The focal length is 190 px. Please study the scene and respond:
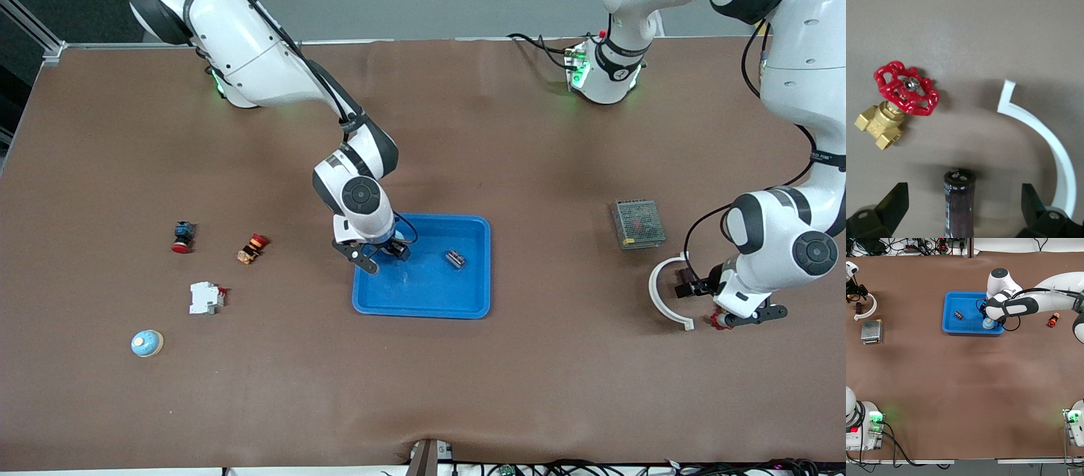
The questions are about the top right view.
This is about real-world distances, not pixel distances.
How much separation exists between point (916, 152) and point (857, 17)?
0.440 feet

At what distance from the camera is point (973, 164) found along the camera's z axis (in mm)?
187

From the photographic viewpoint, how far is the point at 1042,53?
0.160 m

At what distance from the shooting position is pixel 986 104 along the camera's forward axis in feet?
0.573

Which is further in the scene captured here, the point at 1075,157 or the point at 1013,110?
the point at 1075,157

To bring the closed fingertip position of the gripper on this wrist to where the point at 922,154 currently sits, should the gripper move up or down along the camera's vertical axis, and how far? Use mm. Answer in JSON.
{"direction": "up", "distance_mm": 29}

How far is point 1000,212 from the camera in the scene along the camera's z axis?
19.2 cm

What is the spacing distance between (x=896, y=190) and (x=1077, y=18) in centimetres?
19.3

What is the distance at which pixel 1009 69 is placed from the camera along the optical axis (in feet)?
0.546

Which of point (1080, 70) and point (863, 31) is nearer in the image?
point (1080, 70)

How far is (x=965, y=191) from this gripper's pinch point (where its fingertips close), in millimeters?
4

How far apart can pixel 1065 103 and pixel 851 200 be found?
0.240 m

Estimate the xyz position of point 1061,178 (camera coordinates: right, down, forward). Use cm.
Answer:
(8.6, 5.3, 16.4)

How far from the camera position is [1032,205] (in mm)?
115

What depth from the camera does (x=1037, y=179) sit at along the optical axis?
0.591 ft

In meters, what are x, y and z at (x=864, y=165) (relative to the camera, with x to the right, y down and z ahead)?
(-0.104, 0.048, 0.203)

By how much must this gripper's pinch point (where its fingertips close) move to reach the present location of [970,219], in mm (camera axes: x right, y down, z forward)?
(5, 30, 13)

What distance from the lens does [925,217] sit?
8.07 inches

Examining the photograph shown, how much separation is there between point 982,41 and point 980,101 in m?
0.052

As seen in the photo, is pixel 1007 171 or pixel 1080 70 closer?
pixel 1080 70

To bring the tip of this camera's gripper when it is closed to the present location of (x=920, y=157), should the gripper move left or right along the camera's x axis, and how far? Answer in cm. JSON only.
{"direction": "left", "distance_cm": 4.4}

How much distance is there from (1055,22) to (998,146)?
11.7 centimetres

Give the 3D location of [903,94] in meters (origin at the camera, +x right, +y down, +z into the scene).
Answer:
(-0.043, -0.017, 0.137)

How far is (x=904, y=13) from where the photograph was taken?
0.560 feet

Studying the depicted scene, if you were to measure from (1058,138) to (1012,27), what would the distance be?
4.17 inches
